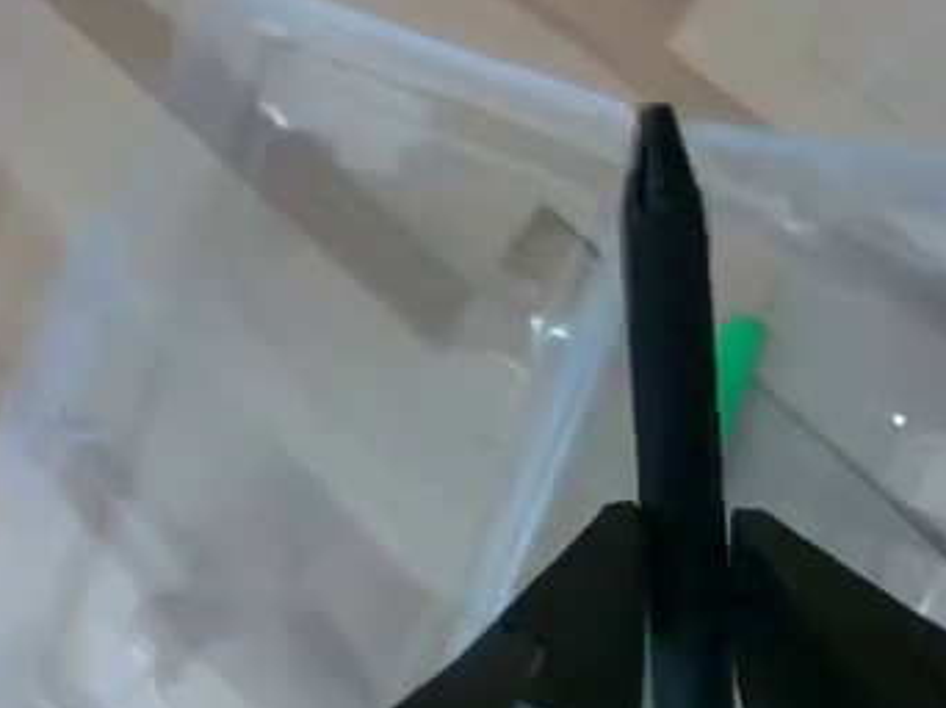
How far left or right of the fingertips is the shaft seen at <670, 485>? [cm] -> 0.3 left
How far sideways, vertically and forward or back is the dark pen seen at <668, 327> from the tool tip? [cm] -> 0.3 left, 2.9 up, 0.6 back
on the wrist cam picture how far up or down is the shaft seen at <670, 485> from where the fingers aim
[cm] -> 1.4 up
